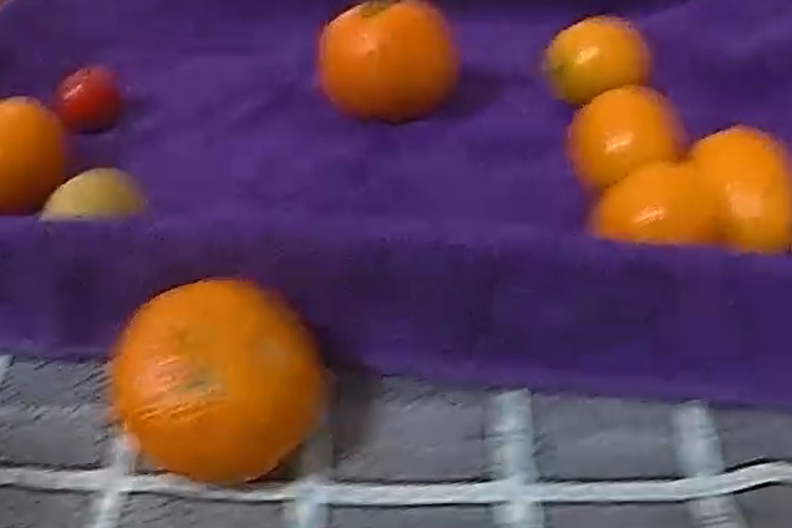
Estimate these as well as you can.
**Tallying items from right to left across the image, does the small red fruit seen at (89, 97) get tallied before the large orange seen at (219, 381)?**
no

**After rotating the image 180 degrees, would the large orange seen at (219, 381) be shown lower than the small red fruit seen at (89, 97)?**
no

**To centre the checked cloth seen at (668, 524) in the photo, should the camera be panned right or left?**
right

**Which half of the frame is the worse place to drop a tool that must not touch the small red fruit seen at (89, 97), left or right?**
left

